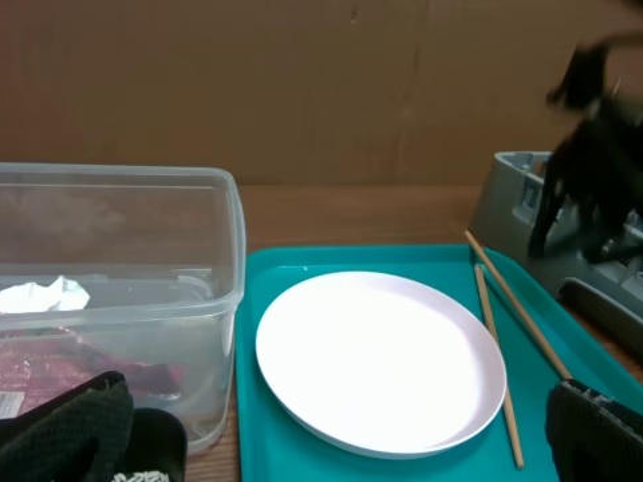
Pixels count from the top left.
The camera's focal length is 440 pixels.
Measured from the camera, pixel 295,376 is 30.9 cm away.
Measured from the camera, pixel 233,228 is 28.2 cm away.
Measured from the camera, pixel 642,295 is 36.7 cm away.
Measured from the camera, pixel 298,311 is 36.0 cm away.
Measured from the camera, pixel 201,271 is 39.9 cm away.
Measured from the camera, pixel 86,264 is 38.7 cm away.
